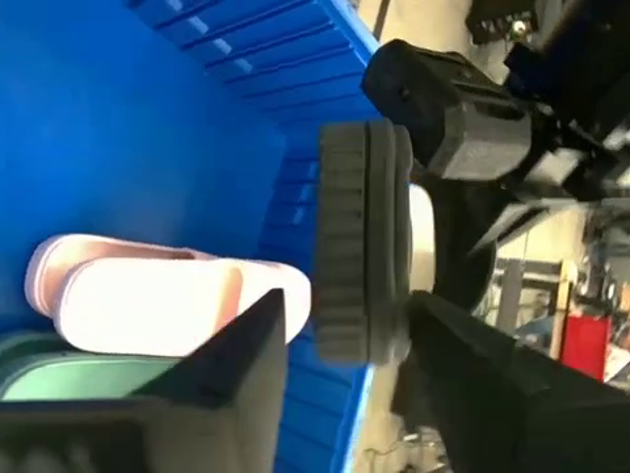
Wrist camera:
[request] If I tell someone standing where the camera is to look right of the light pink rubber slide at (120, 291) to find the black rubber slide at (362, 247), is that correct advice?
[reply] yes
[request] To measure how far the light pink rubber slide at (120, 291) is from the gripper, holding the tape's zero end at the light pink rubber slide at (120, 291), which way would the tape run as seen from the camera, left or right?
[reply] right
